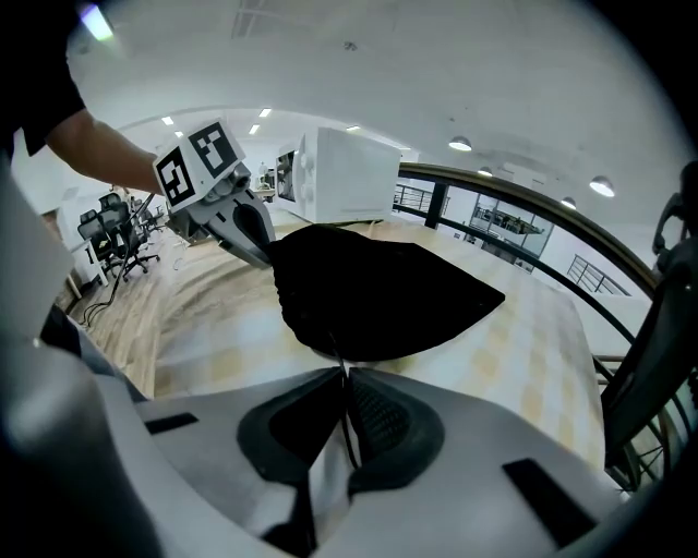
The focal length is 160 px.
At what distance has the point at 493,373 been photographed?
0.122m

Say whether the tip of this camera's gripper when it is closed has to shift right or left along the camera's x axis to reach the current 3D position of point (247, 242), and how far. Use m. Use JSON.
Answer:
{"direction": "left", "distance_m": 0.126}

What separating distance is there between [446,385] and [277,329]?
163mm

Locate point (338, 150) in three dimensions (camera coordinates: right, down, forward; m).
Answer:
(-0.026, -0.326, 0.329)

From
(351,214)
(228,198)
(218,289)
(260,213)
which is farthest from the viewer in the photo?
(351,214)

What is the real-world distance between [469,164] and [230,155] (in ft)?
22.761

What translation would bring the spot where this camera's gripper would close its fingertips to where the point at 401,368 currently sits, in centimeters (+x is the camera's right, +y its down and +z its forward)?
(5.2, 1.8, 2.2)

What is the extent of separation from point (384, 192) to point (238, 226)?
0.450m

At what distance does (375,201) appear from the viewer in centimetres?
47.7

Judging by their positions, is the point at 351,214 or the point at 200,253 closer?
the point at 200,253

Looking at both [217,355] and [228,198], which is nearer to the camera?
[217,355]

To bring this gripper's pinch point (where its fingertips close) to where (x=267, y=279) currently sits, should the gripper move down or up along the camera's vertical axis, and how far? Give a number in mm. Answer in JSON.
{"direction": "up", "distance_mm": 62}

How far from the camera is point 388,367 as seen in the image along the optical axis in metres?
0.130

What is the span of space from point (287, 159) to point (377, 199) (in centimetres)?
34.4

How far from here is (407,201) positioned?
492.2 centimetres

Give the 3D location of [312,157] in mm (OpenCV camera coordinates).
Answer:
(-88, -304, 324)

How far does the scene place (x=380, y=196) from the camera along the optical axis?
1.566ft

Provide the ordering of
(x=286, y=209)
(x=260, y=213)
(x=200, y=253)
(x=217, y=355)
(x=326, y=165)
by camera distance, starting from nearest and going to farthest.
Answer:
(x=217, y=355) → (x=260, y=213) → (x=200, y=253) → (x=326, y=165) → (x=286, y=209)

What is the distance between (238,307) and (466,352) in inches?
9.97

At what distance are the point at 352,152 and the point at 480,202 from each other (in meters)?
7.302

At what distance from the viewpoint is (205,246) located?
0.969 feet

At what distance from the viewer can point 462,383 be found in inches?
4.58

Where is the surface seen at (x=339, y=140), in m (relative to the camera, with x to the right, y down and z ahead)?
(-0.023, -0.348, 0.314)

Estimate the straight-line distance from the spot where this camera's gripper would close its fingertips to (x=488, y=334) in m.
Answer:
0.189

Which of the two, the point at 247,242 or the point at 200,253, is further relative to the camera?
the point at 200,253

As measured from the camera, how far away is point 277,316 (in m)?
0.164

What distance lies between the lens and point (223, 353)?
118 mm
